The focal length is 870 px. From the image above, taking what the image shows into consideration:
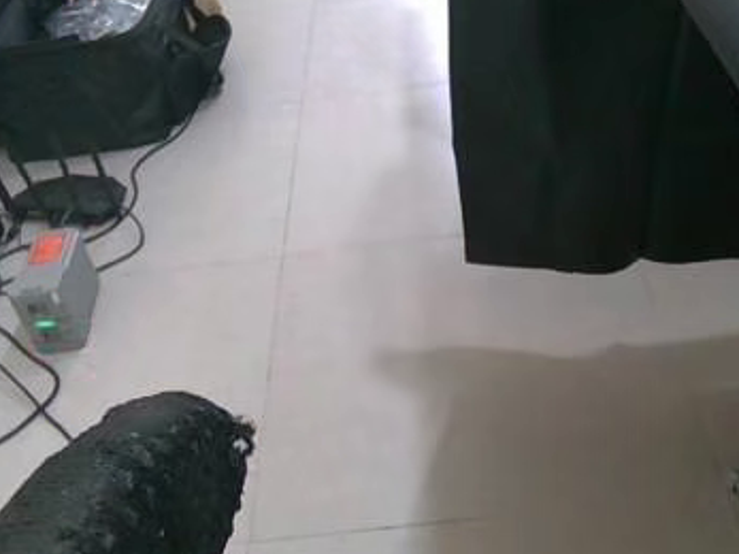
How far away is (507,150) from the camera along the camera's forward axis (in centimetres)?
88.5

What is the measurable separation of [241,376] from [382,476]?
0.927 ft

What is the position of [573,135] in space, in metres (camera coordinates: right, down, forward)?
(0.196, -0.134, 0.838)

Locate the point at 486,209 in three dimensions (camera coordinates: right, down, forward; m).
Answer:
(0.126, -0.070, 0.947)

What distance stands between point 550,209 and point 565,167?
56mm

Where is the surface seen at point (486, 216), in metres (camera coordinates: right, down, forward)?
(0.127, -0.064, 0.952)

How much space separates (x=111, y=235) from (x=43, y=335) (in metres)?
0.292

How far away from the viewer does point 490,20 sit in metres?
0.807

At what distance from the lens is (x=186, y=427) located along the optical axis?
87mm

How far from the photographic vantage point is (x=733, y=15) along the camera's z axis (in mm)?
297

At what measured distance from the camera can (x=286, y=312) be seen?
131.7cm

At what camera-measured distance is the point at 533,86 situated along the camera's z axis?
823 mm

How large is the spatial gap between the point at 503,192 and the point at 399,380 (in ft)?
1.161

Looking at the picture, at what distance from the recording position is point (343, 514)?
1008 millimetres

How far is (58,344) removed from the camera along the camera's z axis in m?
1.317

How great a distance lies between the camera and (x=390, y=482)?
103.6 cm
